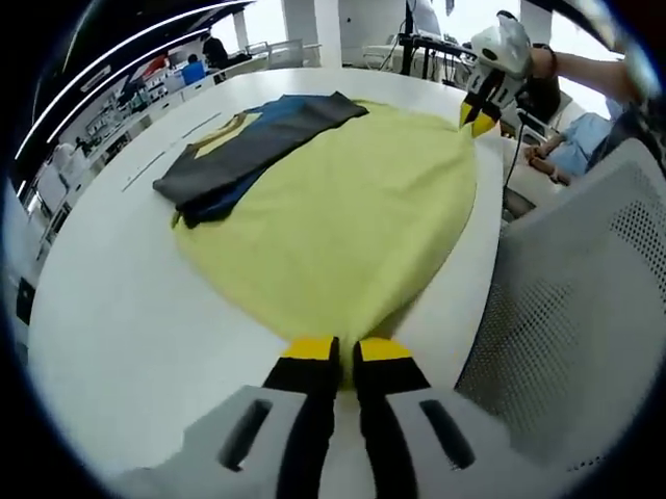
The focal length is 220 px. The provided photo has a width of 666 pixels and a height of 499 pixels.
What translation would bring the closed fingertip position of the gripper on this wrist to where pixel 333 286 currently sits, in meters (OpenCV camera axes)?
(-0.004, -0.023, 0.022)

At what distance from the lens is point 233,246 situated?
16.8 cm

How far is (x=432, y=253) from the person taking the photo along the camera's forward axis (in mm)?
154

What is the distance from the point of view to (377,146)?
0.792 ft

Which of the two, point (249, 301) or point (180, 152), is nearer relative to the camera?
point (249, 301)

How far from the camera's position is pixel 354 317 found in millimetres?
132

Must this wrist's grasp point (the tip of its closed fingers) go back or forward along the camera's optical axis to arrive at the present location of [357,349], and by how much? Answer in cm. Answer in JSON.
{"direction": "back", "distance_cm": 2.7}

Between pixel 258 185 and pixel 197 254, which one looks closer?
pixel 197 254

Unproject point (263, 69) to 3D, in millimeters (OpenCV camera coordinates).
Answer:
(-1075, -2404, 2131)

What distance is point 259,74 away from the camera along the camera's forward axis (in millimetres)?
683

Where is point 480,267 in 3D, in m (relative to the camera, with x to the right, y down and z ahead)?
(0.109, 0.018, 0.149)

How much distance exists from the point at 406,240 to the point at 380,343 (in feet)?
0.276

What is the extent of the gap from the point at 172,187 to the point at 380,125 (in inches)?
11.93

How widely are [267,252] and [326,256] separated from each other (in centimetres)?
4.6

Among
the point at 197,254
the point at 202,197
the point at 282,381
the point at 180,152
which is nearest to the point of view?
the point at 282,381

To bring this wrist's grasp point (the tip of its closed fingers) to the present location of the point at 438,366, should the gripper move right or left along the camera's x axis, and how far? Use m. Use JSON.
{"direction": "right", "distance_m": 0.062}

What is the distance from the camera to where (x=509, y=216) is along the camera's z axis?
0.746m

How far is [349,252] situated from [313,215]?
48 millimetres

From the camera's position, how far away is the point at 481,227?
0.171m

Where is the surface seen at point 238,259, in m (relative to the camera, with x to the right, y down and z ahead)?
(-0.083, 0.011, 0.161)

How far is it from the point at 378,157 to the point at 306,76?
55.0 centimetres

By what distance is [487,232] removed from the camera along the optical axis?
0.168 meters

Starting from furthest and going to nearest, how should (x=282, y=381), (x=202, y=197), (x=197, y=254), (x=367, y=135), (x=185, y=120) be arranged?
(x=185, y=120)
(x=367, y=135)
(x=202, y=197)
(x=197, y=254)
(x=282, y=381)

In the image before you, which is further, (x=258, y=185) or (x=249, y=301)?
(x=258, y=185)

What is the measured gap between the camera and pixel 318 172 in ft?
0.707

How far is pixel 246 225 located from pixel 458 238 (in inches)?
7.16

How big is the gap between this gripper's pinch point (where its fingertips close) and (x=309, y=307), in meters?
0.026
